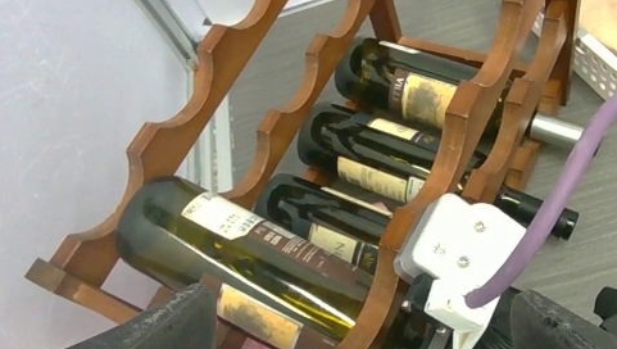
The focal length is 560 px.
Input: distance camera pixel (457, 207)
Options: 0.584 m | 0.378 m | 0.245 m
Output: 0.245 m
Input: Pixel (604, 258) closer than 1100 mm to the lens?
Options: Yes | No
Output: Yes
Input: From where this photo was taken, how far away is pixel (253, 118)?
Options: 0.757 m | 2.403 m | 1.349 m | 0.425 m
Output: 0.757 m
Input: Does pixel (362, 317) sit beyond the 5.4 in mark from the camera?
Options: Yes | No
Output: Yes
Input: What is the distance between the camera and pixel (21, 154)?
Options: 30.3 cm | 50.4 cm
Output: 50.4 cm
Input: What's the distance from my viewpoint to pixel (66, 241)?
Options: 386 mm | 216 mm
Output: 386 mm
